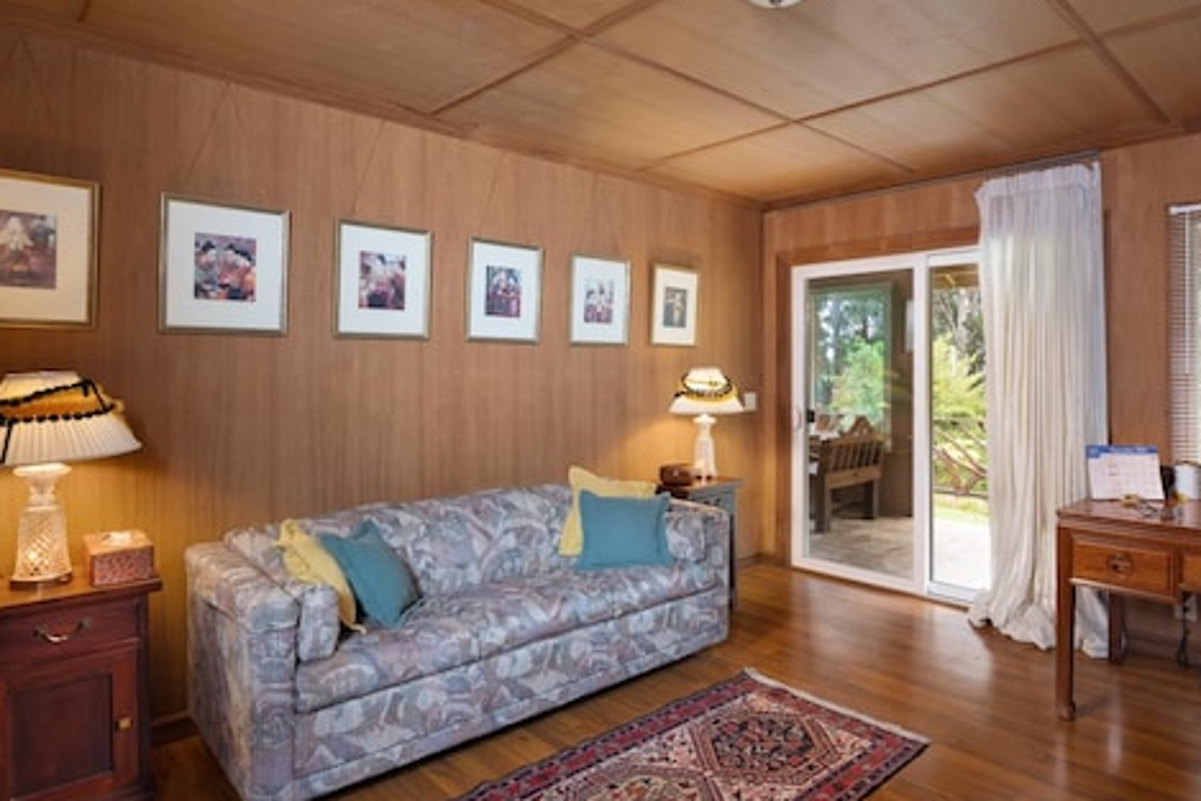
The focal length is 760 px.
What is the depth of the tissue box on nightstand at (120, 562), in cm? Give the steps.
Edge pixels: (86, 558), (155, 558)
True span: about 21.7 cm
Span in the image = 155 - 86 = 69 px
Distance = focal length * true span / span in the image = 760 * 21.7 / 69 = 239.0 cm
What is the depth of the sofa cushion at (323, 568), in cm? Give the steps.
Edge pixels: (279, 526), (360, 625)
True span: about 45.8 cm
Span in the image = sqrt((360 - 279)^2 + (625 - 526)^2) = 128 px
Distance = focal length * true span / span in the image = 760 * 45.8 / 128 = 271.9 cm
